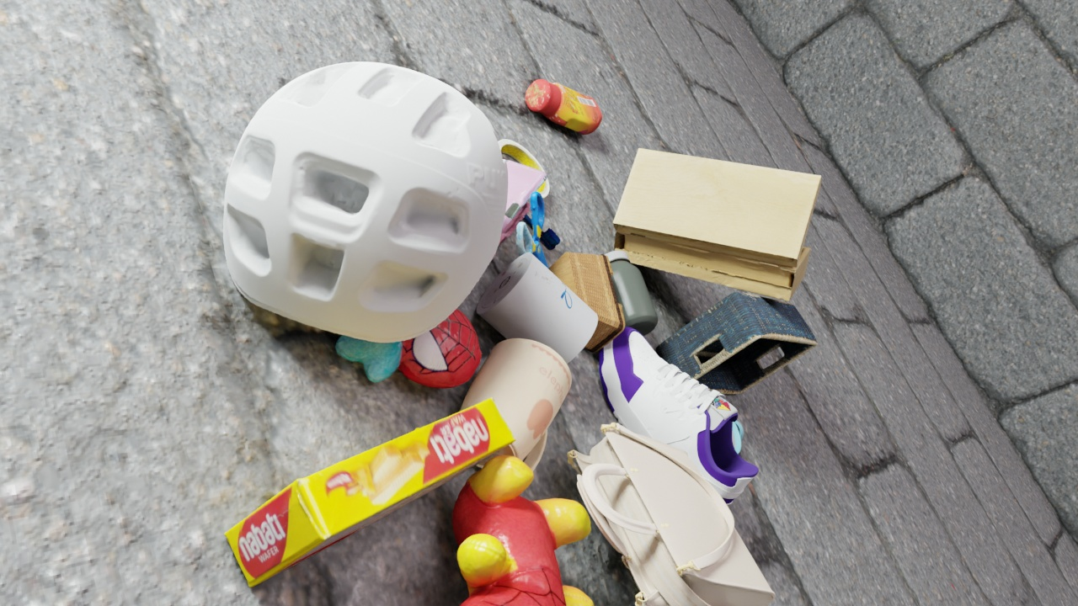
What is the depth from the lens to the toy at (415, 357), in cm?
67.3
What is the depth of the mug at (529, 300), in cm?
82.3
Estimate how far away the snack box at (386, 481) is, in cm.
55.0
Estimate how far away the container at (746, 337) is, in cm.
104.7
